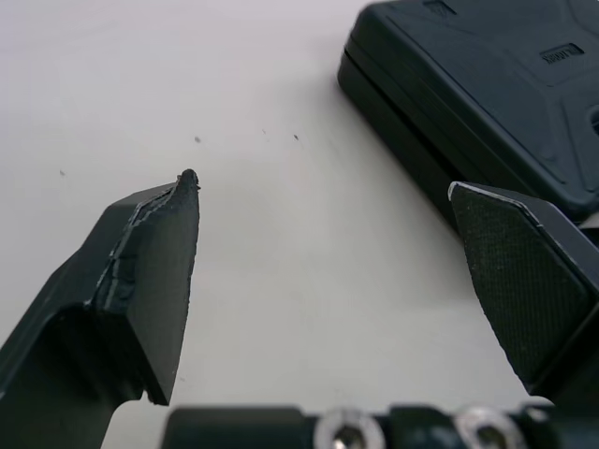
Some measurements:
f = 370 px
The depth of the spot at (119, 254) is 5.9 cm.
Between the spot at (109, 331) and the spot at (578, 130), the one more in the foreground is the spot at (109, 331).
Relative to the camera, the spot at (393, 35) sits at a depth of 21.3 cm.
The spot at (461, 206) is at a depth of 9.4 cm.
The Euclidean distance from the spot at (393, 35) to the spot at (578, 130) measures 11.1 cm.
